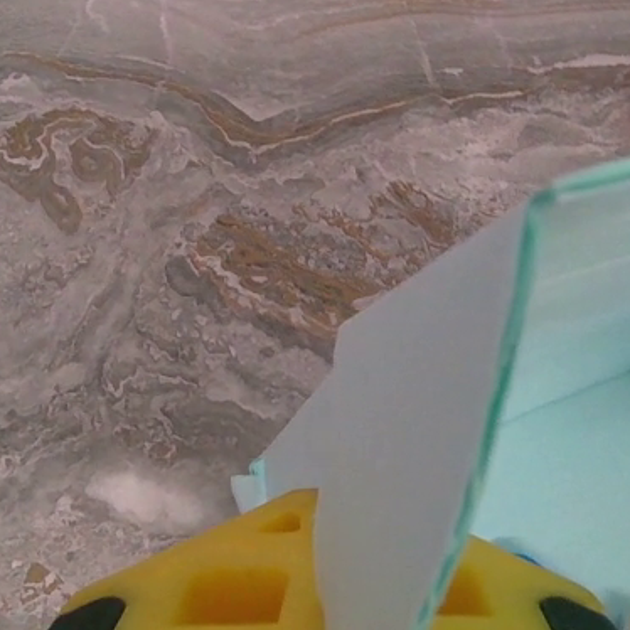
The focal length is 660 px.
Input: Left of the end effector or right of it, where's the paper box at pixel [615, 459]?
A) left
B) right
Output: B
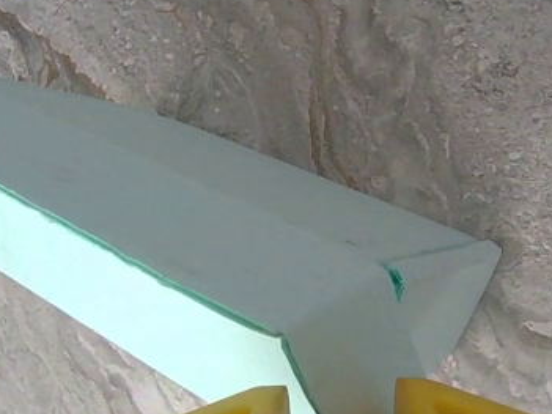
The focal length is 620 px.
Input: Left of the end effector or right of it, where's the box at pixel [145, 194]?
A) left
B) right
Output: A
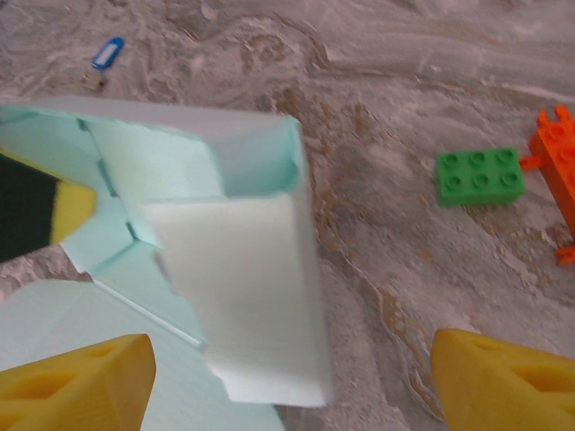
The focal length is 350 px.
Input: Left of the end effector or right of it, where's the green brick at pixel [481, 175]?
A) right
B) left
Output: A
